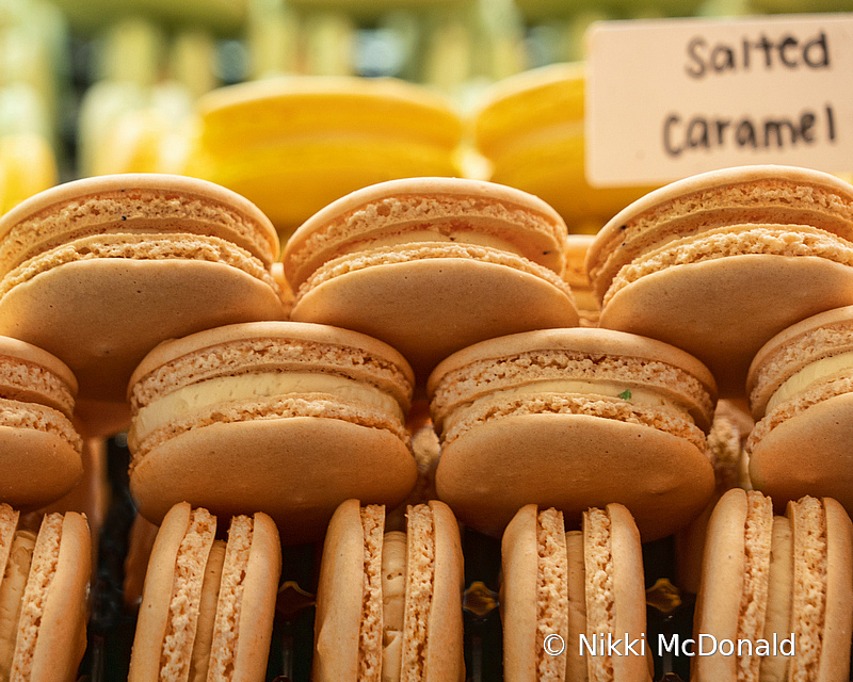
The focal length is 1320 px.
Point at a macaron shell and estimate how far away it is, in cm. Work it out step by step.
Position in the image: (275, 470)
Opposite edges: (130, 476), (414, 466)
Size in the image = sqrt((414 - 130)^2 + (476 - 466)^2) = 284 px
Actual size: about 4.5 cm
Distance = focal length * actual size / size in the image = 1320 * 4.5 / 284 = 20.9 cm
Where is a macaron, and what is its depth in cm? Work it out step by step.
Position in the image: (432, 265)
Opposite edges: (285, 265), (562, 265)
Size in the image = 562 - 285 = 277 px
Actual size: about 4.5 cm
Distance = focal length * actual size / size in the image = 1320 * 4.5 / 277 = 21.4 cm
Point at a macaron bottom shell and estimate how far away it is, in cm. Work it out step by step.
Position in the image: (436, 305)
Opposite edges: (293, 307), (573, 305)
Size in the image = sqrt((573 - 293)^2 + (307 - 305)^2) = 280 px
Actual size: about 4.5 cm
Distance = focal length * actual size / size in the image = 1320 * 4.5 / 280 = 21.2 cm
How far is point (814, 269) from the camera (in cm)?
20.1
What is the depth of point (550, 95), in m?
0.283
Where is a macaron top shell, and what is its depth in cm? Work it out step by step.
Position in the image: (428, 223)
Opposite edges: (293, 233), (558, 214)
Size in the image = sqrt((558 - 293)^2 + (233 - 214)^2) = 266 px
Actual size: about 4.3 cm
Distance = focal length * actual size / size in the image = 1320 * 4.3 / 266 = 21.3 cm
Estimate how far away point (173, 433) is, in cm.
20.9
